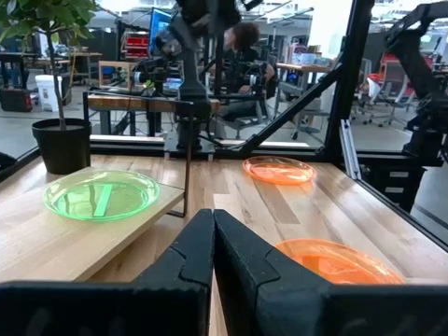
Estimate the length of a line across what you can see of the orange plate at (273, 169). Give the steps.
Actual span ≈ 15.7 cm
Opposite edges: (242, 165), (313, 175)
Apparent span = √((313 - 242)² + (175 - 165)²) = 72 px
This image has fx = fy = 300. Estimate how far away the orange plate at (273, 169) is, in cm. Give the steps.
Distance from the camera = focal length × actual span / apparent span = 300 × 15.7 / 72 = 65.4 cm
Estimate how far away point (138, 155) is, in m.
0.771
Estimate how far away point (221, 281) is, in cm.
8.5
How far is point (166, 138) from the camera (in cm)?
82.8
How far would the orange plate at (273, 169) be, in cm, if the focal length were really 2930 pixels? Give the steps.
Distance from the camera = focal length × actual span / apparent span = 2930 × 15.7 / 72 = 638.9 cm
